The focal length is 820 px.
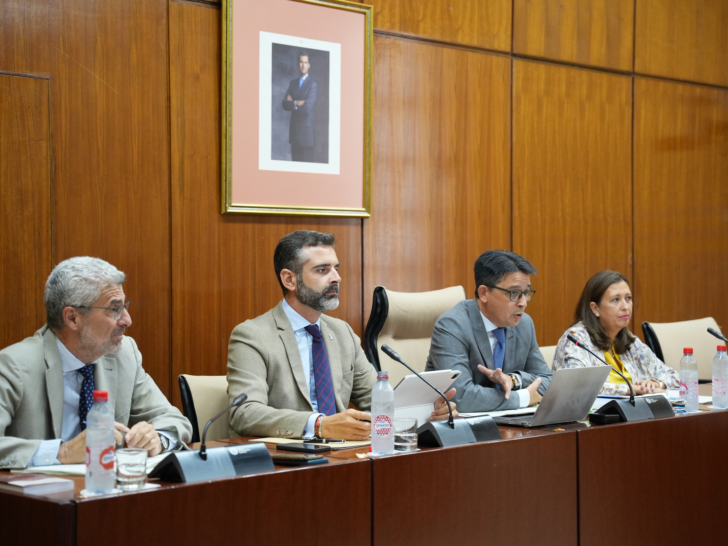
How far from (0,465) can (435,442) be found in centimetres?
114

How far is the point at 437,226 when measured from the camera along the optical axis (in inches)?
179

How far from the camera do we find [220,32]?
384 centimetres

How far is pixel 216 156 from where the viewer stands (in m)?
3.87

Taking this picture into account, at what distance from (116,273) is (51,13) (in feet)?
5.16

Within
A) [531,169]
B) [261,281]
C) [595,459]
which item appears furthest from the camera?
[531,169]

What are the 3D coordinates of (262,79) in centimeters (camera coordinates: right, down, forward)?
(-49, -92, 394)

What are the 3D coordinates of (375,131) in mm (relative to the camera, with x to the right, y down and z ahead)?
(60, -746, 4347)

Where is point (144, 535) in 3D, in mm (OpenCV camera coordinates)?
(-458, 546, 1720)

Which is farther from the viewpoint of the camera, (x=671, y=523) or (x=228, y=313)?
(x=228, y=313)

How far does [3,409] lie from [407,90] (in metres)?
2.87

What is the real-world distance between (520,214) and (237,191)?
5.90 ft

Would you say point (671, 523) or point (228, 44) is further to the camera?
point (228, 44)

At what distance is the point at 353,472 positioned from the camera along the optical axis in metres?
2.06

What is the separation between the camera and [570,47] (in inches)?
198

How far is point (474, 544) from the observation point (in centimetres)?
228

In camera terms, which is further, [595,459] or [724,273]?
[724,273]

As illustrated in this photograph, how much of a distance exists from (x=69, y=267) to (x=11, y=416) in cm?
44

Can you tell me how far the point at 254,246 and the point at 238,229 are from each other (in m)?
0.12

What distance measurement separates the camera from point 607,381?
3628mm

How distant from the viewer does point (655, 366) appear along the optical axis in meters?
3.84

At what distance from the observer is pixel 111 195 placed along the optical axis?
358cm

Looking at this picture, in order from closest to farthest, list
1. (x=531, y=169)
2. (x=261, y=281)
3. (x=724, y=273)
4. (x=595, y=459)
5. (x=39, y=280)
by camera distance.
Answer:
(x=595, y=459)
(x=39, y=280)
(x=261, y=281)
(x=531, y=169)
(x=724, y=273)
